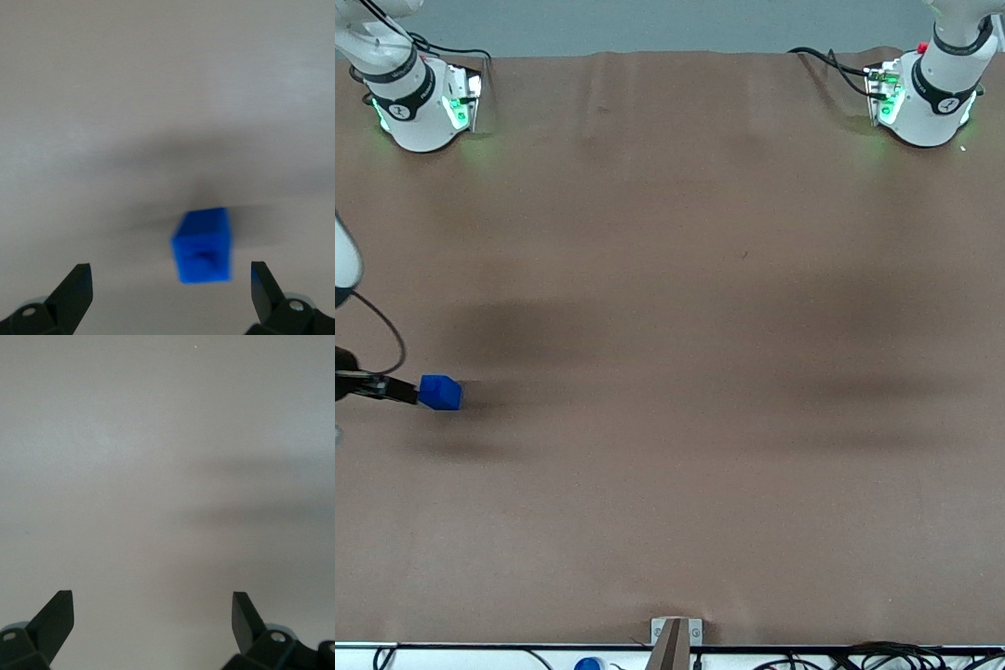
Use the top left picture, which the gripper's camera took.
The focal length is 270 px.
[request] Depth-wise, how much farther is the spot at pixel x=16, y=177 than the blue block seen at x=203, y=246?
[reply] about 12.1 cm
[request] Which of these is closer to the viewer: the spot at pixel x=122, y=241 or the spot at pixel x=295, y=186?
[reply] the spot at pixel x=295, y=186
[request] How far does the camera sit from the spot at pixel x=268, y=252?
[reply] about 28.9 cm
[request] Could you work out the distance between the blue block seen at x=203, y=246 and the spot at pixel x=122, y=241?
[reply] about 13.3 cm
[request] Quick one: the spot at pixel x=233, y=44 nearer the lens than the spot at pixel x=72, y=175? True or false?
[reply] true
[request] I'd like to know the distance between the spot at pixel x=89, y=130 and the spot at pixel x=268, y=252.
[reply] about 24.5 cm
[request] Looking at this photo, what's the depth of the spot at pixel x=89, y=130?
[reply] about 31.9 cm
